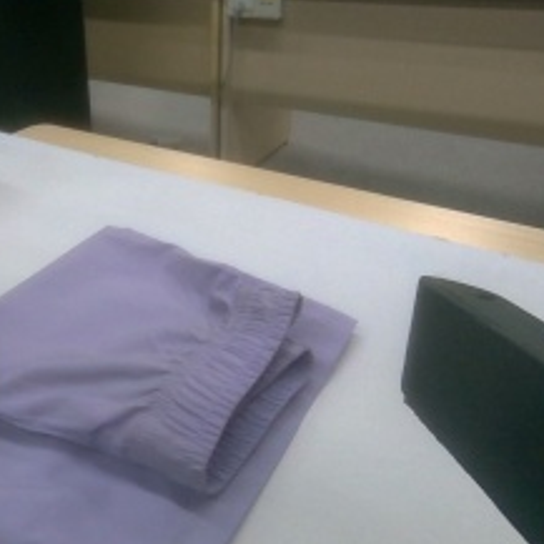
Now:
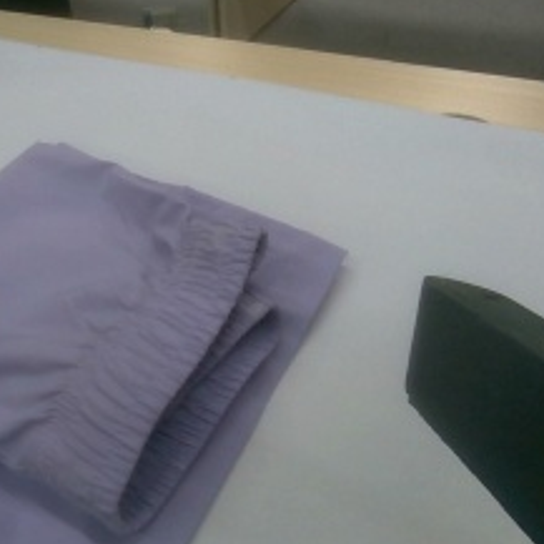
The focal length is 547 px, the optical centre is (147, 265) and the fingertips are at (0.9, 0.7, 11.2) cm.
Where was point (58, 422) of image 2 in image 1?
[158, 409]
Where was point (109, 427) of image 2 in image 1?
[198, 412]
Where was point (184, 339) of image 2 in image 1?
[246, 363]
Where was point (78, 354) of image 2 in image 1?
[170, 366]
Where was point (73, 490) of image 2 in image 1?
[171, 456]
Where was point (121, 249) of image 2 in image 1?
[186, 305]
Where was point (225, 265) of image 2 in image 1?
[272, 317]
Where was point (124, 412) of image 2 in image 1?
[209, 402]
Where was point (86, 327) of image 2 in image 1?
[167, 353]
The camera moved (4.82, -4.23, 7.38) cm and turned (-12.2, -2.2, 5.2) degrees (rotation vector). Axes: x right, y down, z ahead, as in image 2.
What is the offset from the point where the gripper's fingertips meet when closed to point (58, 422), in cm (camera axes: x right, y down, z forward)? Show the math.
Match in image 1: (158, 409)
Lens distortion: small
Without the rotation = (158, 409) rotated by (12.2, 2.2, -5.2) degrees = (186, 287)
Shift in y = 287 - 422 = -135 px
Pixels from centre = 287 - 265 = 22 px
Depth = (focal length * move down - pixels from centre * move ahead) / shift = (547 * (-4.23) - 22 * 7.38) / (-135) = (-2313.81 - 162.36) / (-135) = -2476.17 / (-135) = 18.3 cm
Right of the camera = (x - centre x) * depth / focal length = (58 - 147) * 18.3 / 547 = -3.0 cm
Down from the camera = (y - centre y) * depth / focal length = (422 - 265) * 18.3 / 547 = 5.3 cm
From the fingertips = (right, down, depth) - fingertips = (-3.0, 5.3, 18.3) - (0.9, 0.7, 11.2) = (-3.9, 4.6, 7.1) cm
Would the fingertips close on that exact spot? no
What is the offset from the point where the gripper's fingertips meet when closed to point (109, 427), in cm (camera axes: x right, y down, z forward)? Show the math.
Match in image 1: (198, 412)
Lens distortion: small
Without the rotation = (198, 412) rotated by (12.2, 2.2, -5.2) degrees = (225, 287)
Shift in y = 287 - 427 = -140 px
Pixels from centre = 287 - 265 = 22 px
Depth = (focal length * move down - pixels from centre * move ahead) / shift = (547 * (-4.23) - 22 * 7.38) / (-140) = (-2313.81 - 162.36) / (-140) = -2476.17 / (-140) = 17.7 cm
Right of the camera = (x - centre x) * depth / focal length = (109 - 147) * 17.7 / 547 = -1.2 cm
Down from the camera = (y - centre y) * depth / focal length = (427 - 265) * 17.7 / 547 = 5.2 cm
From the fingertips = (right, down, depth) - fingertips = (-1.2, 5.2, 17.7) - (0.9, 0.7, 11.2) = (-2.1, 4.5, 6.5) cm
Would the fingertips close on that exact spot? no
